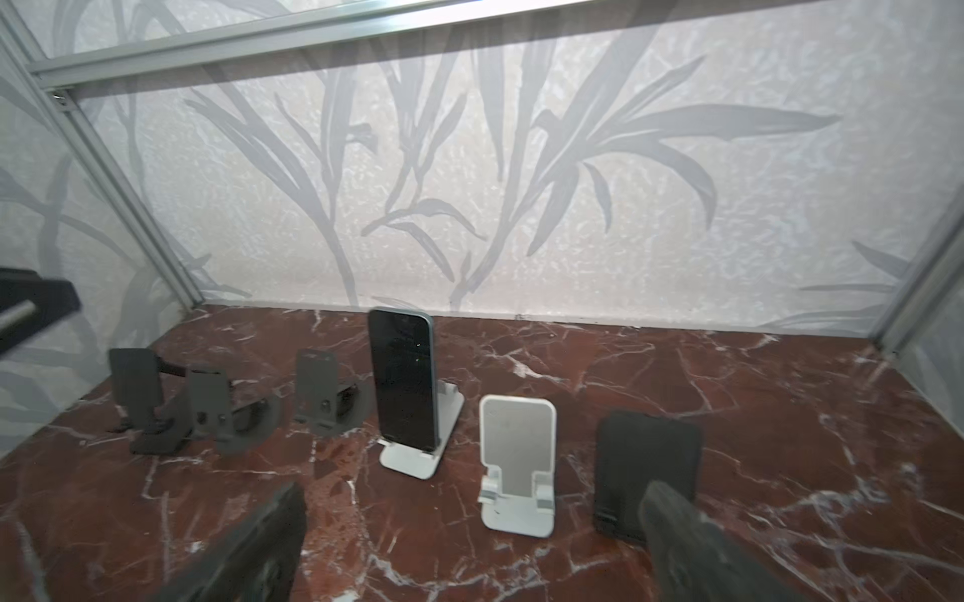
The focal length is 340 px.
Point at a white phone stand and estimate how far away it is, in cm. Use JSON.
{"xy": [517, 421], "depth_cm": 29.9}
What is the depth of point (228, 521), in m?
0.354
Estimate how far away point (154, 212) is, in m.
0.643
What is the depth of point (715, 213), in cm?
44.1
